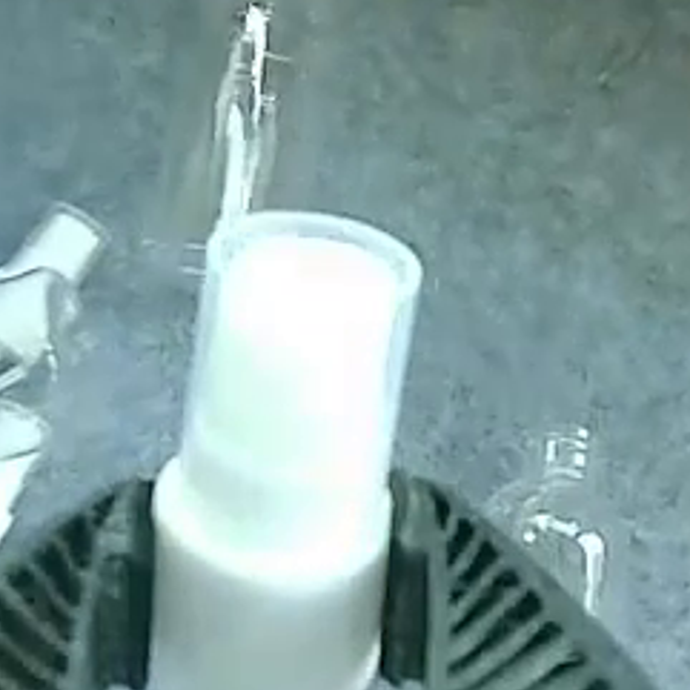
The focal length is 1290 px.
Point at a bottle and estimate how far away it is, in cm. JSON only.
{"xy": [236, 150], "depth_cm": 36.9}
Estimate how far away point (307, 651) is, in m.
0.12
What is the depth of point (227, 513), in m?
0.12
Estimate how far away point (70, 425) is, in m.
0.34
